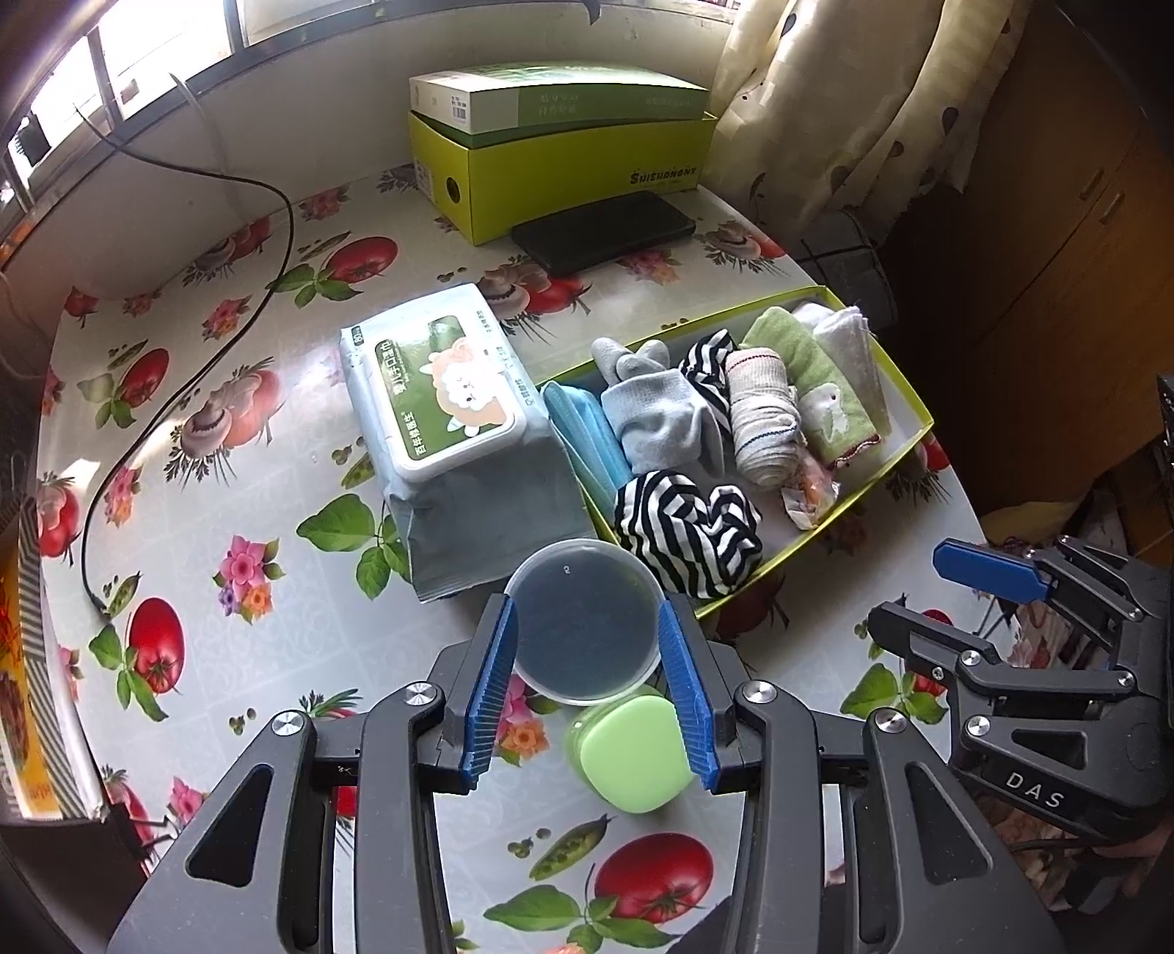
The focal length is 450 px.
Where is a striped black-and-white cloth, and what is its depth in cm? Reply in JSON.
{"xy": [698, 544], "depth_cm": 20.6}
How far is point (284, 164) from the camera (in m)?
0.292
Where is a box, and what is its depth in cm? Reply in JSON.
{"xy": [486, 190], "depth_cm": 29.6}
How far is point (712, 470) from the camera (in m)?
0.248
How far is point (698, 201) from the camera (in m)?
0.411
